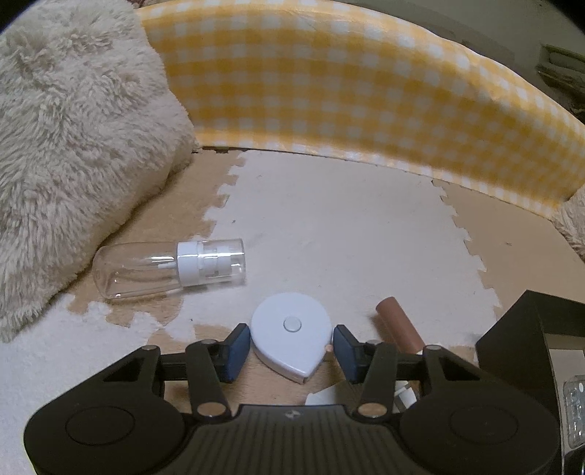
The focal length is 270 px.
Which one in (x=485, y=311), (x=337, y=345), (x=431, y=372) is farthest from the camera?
(x=485, y=311)

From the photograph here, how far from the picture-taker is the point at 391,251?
0.794ft

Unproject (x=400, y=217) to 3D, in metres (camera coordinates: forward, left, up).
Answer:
(0.282, -0.120, 0.055)

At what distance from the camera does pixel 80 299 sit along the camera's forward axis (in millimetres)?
174

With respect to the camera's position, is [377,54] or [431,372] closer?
[431,372]

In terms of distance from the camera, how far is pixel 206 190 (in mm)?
287

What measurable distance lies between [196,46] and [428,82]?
0.288m

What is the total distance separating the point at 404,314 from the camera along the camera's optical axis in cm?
16.8

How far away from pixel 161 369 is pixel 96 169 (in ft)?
0.595

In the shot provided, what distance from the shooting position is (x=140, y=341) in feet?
0.530

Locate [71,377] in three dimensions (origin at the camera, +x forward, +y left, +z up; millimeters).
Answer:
(131, 152, -77)

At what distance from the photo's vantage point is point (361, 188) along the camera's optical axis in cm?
31.4

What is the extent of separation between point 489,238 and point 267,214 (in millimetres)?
273

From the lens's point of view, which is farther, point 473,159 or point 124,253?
point 473,159

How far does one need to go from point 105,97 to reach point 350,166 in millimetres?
308

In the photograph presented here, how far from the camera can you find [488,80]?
217 mm

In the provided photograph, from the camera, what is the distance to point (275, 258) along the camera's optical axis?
225 millimetres

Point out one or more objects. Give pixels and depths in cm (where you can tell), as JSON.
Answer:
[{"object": "foam floor mat", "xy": [347, 227], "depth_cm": 26.0}, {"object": "brown tube", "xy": [399, 325], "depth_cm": 16.4}, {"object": "clear pump bottle", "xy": [168, 266]}, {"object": "fluffy cushion", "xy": [72, 128]}, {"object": "white tape measure", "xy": [290, 335], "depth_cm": 16.0}]
